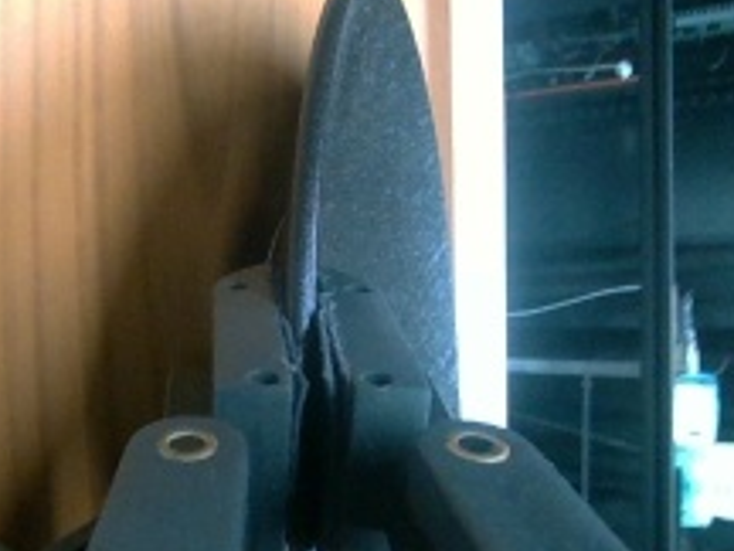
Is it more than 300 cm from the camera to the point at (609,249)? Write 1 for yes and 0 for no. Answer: 0
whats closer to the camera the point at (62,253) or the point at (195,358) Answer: Between the point at (62,253) and the point at (195,358), the one more in the foreground is the point at (62,253).
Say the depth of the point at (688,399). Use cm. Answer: The distance from the camera to the point at (688,399) is 131.7 cm.
